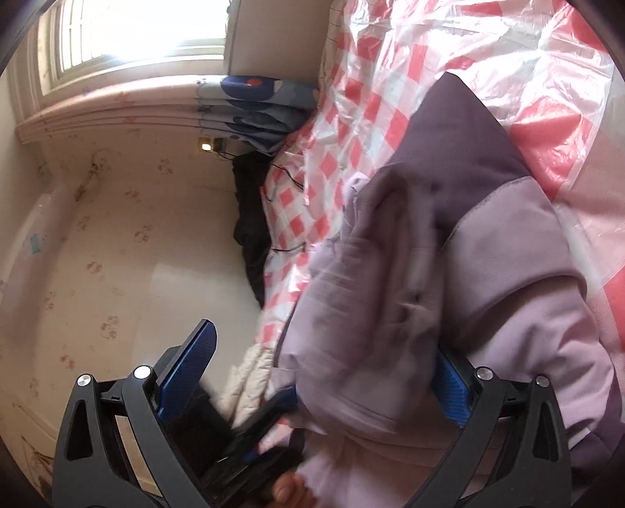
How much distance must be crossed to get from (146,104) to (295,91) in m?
0.62

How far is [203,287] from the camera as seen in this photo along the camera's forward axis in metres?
1.02

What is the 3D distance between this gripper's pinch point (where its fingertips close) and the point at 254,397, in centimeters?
50.8

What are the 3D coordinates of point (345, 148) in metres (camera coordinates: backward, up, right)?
(-0.489, 0.235, 0.075)

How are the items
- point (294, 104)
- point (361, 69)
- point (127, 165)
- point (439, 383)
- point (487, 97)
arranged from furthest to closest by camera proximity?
point (127, 165), point (294, 104), point (361, 69), point (487, 97), point (439, 383)

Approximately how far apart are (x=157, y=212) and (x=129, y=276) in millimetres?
413

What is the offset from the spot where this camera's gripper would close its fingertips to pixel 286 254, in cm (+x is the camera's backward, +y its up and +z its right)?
(-70.2, 3.9, -9.0)

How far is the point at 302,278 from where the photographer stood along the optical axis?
2.256 ft

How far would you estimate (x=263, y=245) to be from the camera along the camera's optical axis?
2.938 feet

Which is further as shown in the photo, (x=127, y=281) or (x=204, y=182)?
(x=204, y=182)

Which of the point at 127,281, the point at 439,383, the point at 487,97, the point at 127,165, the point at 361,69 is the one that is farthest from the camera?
the point at 127,165

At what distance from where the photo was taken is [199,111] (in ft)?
2.51

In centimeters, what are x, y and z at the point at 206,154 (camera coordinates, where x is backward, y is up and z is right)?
(-110.6, 53.7, -55.7)

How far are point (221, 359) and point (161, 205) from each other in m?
0.94

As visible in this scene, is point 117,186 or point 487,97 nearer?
point 487,97

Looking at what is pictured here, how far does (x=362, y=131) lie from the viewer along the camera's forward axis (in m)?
0.41

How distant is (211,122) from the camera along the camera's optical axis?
0.81m

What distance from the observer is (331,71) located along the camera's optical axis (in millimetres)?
568

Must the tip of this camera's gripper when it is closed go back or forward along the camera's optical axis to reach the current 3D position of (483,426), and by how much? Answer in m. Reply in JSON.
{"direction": "back", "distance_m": 0.091}

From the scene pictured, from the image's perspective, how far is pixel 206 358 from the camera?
0.09 metres

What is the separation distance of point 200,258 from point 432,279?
116.6cm

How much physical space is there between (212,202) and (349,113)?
105.1cm

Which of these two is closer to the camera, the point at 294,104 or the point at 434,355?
the point at 434,355

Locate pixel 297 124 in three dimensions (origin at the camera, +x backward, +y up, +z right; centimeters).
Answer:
(-84.2, 51.1, -5.7)

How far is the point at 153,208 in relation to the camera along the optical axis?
1.17 m

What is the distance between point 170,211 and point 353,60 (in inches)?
47.75

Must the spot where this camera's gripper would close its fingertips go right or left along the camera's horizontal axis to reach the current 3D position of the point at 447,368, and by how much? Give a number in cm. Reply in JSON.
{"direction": "right", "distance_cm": 5.1}
